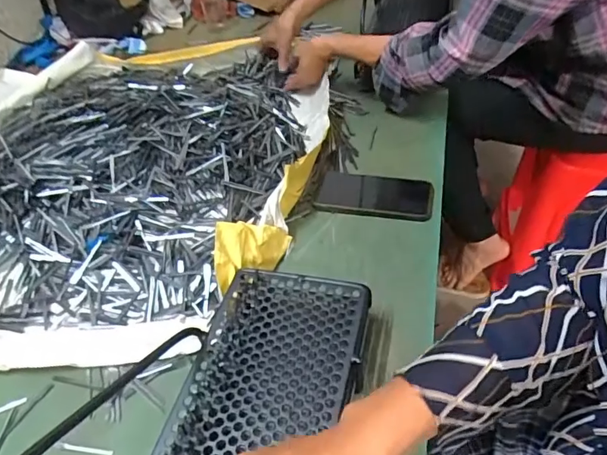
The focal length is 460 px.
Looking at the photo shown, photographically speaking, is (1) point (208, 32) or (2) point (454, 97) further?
(1) point (208, 32)

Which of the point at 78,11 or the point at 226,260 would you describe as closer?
the point at 226,260

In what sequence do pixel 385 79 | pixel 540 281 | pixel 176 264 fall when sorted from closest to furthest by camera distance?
pixel 540 281 → pixel 176 264 → pixel 385 79

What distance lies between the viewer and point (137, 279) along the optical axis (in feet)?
1.92

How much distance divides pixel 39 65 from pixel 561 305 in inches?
49.98

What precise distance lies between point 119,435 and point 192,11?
1212 millimetres

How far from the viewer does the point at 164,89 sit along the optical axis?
2.594ft

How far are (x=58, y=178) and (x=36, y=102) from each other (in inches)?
9.80

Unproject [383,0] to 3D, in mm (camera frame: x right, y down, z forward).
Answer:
(188, -535, 1077)

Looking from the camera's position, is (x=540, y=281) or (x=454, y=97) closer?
(x=540, y=281)

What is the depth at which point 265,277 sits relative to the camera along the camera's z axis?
1.628 feet

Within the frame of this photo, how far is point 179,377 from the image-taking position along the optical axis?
0.50 metres

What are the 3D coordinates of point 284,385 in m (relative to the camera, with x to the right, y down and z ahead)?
(-0.017, 0.138, 0.407)

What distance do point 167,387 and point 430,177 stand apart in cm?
45.4

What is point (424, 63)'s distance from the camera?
27.94 inches

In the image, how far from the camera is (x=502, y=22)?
636mm

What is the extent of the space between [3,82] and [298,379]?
108.2 cm

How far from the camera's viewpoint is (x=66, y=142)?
2.403 feet

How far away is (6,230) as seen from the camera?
0.68 meters

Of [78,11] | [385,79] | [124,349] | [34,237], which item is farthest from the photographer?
[78,11]

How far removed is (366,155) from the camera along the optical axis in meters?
0.75

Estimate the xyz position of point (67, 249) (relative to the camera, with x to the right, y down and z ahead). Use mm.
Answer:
(-329, 30, 643)

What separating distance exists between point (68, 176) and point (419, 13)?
42.94 inches
